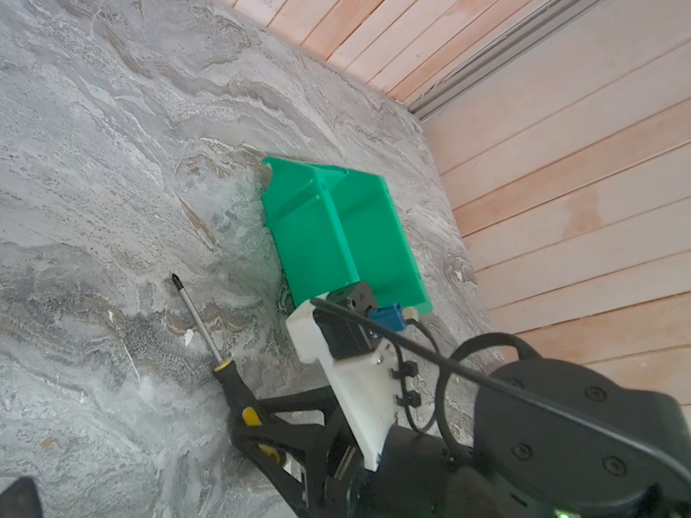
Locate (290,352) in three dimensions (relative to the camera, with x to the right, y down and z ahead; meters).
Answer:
(-0.053, 0.081, 0.376)

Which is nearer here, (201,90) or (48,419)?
(48,419)

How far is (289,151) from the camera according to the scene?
1.584ft

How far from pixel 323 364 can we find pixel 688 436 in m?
0.143

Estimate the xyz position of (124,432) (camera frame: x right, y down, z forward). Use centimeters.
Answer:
(-13.9, 10.3, 23.5)

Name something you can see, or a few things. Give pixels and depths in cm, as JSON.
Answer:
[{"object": "bin", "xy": [310, 238], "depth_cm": 37.9}]

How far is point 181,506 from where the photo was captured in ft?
0.822

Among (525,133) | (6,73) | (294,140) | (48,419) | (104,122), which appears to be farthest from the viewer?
(525,133)

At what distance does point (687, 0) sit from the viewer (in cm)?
69.9

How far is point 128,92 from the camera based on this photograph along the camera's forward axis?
0.322 m

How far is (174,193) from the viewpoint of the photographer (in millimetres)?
327

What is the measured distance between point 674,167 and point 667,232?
3.37 inches

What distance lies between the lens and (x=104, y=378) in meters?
0.234

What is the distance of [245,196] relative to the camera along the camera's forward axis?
39.7 cm

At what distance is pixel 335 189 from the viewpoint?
47.0 cm

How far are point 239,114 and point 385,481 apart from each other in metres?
0.353

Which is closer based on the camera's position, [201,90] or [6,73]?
[6,73]

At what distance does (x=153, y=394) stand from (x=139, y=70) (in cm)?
26.7
